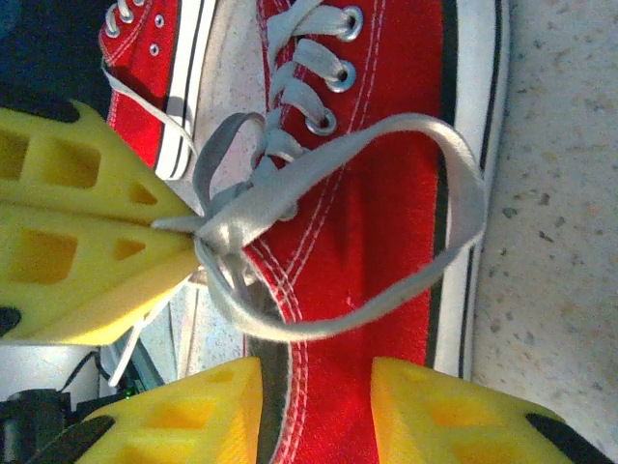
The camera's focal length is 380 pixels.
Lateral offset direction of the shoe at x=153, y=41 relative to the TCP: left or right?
From what I can see, left.
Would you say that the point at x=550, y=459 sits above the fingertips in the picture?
No.
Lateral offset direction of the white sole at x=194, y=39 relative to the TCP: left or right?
From what I can see, left.
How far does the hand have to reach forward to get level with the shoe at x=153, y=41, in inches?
9.3 in more.
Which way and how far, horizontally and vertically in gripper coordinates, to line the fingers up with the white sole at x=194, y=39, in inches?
It's 3.5 in to the left and 3.1 in up.
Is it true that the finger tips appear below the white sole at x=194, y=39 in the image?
Yes.
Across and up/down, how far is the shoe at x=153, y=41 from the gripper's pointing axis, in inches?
To center the shoe at x=153, y=41 on the tool axis, the gripper moves 4.6 in to the left and 3.1 in up.
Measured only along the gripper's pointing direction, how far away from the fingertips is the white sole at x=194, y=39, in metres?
0.246 m in the pointing direction.
